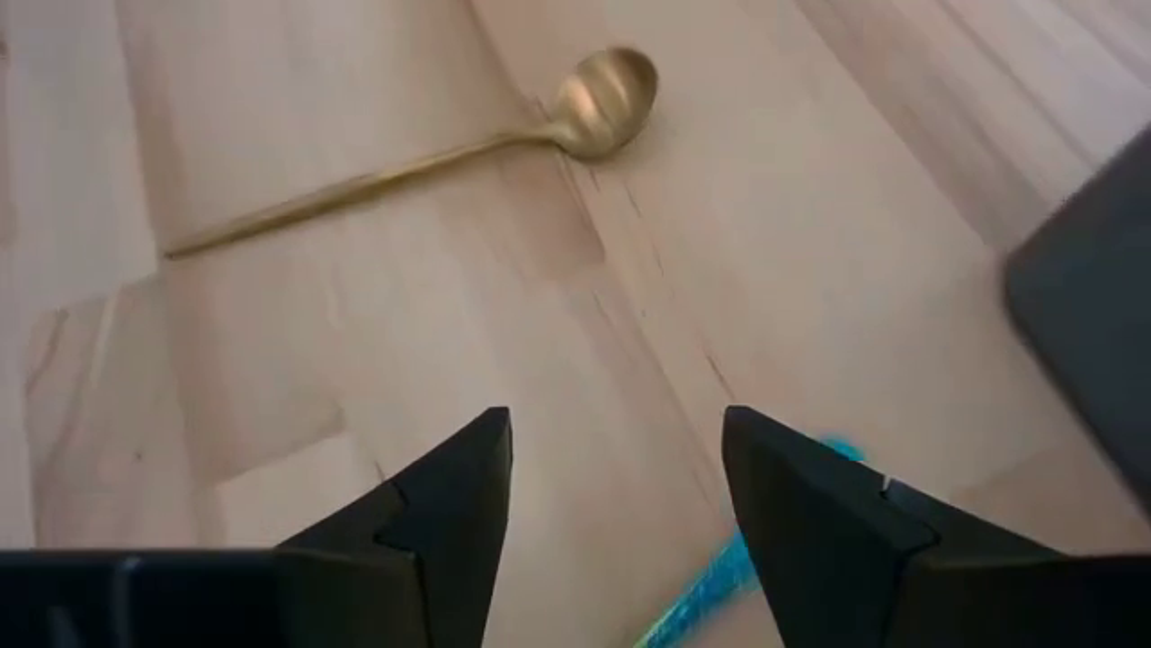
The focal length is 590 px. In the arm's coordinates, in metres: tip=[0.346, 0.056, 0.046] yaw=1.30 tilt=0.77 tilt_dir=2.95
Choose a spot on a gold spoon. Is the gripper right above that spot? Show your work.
Gold spoon: pixel (605, 99)
Where the gripper would land: (626, 480)
Offset right in the picture ≈ -0.003 m
Offset up in the picture ≈ 0.123 m
Picture right, in the arm's axes = (cos(yaw), sin(yaw)) = (cos(1.30), sin(1.30)) = (0.267, 0.964)
Picture up, in the arm's axes = (-sin(yaw), cos(yaw)) = (-0.964, 0.267)
Move = offset right × picture right + offset up × picture up = -0.003 × (0.267, 0.964) + 0.123 × (-0.964, 0.267) = (-0.119, 0.030) m
Goal = tip + move = (0.346, 0.056) + (-0.119, 0.030) = (0.227, 0.086) m
Distance to move = √((-0.119)² + 0.030²) = 0.123 m
Lined up (within 0.02 m)? 0.123 ≥ 0.02, so no
